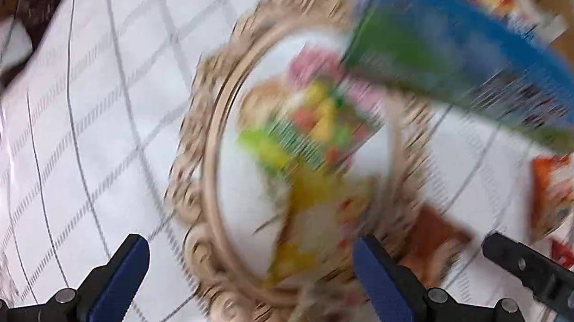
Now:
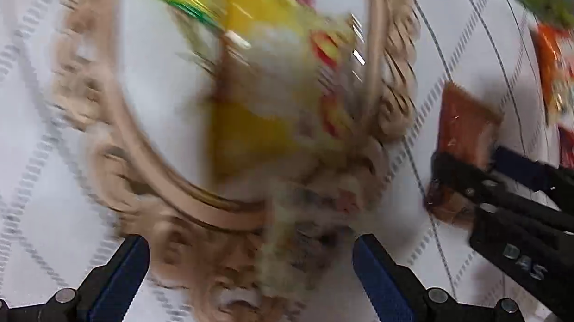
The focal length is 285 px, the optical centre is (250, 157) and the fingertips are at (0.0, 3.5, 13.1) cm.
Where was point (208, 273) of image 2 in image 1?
out of view
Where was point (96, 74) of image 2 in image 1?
[198, 186]
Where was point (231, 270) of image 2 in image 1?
out of view
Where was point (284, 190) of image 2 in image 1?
[311, 285]
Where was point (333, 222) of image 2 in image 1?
[337, 308]
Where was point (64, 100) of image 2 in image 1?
[173, 199]
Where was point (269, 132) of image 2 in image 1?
[306, 259]
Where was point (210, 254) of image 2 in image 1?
[255, 316]
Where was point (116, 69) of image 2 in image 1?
[214, 187]
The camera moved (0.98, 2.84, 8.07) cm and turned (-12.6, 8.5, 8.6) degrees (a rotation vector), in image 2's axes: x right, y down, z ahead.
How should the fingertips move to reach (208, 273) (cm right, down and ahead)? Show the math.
Same point in image 1: out of view, so can't triangulate
Estimated depth ~ 14.4 cm
Right of the camera ~ -2.3 cm
Down from the camera ~ 6.3 cm
Offset = (right, down, depth) - fingertips = (-2.3, 6.3, 14.4) - (0.0, 3.5, 13.1) = (-2.3, 2.8, 1.3) cm
Is that point where the fingertips would close? no
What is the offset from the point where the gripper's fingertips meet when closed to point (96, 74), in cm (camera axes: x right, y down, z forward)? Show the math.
Same point in image 1: (198, 186)
Lens distortion: too large to triangulate
Estimated depth ~ 12.4 cm
Right of the camera ~ -7.7 cm
Down from the camera ~ -4.2 cm
Offset = (right, down, depth) - fingertips = (-7.7, -4.2, 12.4) - (0.0, 3.5, 13.1) = (-7.7, -7.7, -0.7) cm
Is that point where the fingertips would close? no
